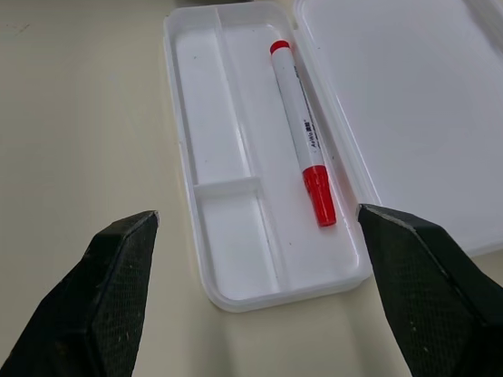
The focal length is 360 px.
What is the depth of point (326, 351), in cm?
16.4
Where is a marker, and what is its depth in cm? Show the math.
Location: (303, 130)
Edge pixels: (292, 136), (314, 130)
Span in the image = sqrt((314 - 292)**2 + (136 - 130)**2) = 23 px
Physical span ~ 1.3 cm
Distance from the camera = focal length * physical span / span in the image = 360 * 1.3 / 23 = 20.3 cm
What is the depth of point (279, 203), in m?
0.197
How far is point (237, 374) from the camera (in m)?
0.160
